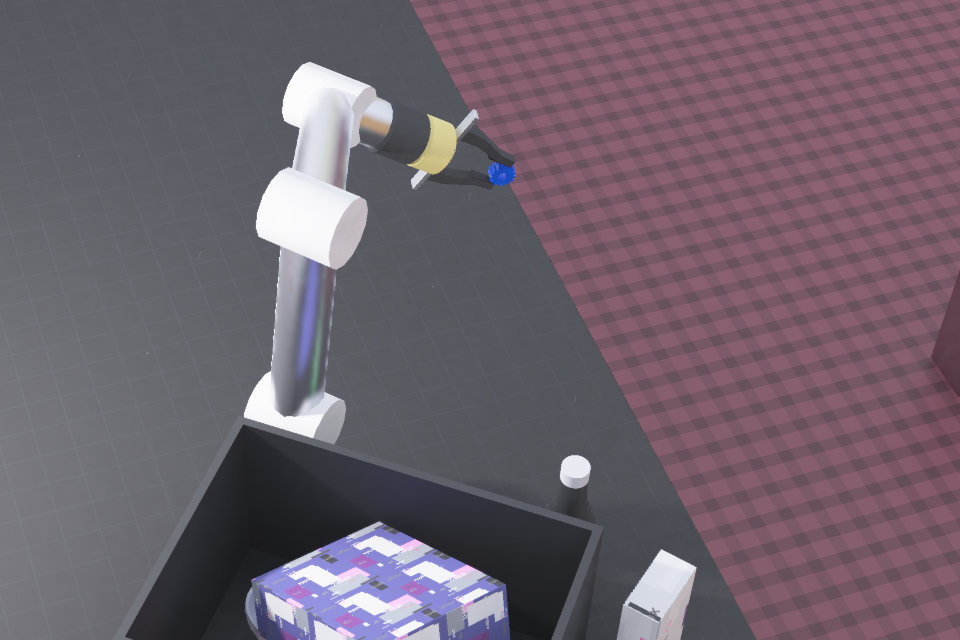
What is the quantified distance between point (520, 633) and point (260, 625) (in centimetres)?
31.0

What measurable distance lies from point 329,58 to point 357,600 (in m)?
1.085

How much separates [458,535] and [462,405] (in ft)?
1.093

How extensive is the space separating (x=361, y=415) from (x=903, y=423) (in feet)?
4.943

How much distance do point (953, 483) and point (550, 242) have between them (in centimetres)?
89.2

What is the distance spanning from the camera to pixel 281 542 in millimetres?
2211

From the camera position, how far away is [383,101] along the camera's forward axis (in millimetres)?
2366

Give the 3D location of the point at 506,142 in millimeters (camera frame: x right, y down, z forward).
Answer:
(54, -359, 4037)

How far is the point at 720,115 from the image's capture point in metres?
4.128

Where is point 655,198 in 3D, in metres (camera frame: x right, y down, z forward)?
(0.348, -0.241, 3.949)

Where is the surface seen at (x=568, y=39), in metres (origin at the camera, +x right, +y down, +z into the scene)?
(0.189, -0.600, 4.269)

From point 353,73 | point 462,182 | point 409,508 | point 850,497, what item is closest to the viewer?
point 409,508

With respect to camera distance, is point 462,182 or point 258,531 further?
point 462,182

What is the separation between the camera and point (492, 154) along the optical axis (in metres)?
2.450

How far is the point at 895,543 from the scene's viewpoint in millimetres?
3403

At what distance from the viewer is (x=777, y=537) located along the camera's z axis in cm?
339.8

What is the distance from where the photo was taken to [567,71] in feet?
13.770

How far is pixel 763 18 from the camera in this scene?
14.283ft

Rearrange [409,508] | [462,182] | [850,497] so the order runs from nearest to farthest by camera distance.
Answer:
1. [409,508]
2. [462,182]
3. [850,497]

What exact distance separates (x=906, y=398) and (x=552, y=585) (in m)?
1.686

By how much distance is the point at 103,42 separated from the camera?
2821 millimetres

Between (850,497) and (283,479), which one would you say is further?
(850,497)

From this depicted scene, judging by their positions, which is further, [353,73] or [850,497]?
[850,497]
